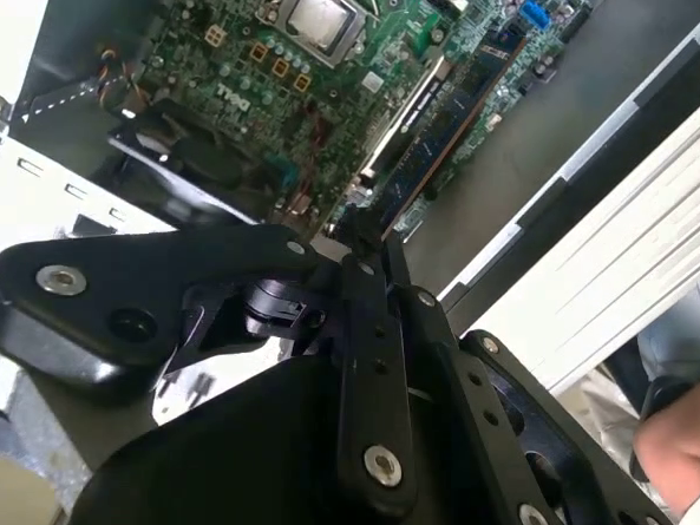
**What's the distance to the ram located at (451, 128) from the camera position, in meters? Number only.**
0.142

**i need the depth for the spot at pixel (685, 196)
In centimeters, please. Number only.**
42.0

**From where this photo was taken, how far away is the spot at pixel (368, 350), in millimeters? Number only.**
86

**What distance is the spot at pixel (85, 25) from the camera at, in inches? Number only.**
9.5

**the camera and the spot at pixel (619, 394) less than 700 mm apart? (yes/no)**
no

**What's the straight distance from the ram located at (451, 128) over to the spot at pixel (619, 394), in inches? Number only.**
40.8

